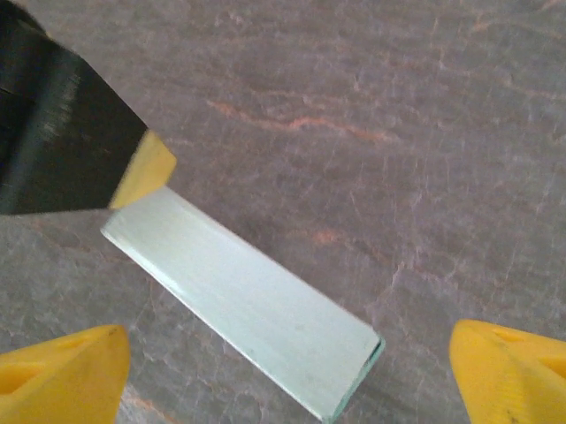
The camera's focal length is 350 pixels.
Along the approach axis only, how far from the fingertips to the box seen at column 248, row 305?
1: 0.052 metres 2: 0.027 metres
-> 1
left shift needed to align gripper with the box seen at column 248, row 305?
1: No 2: Yes
-> 2
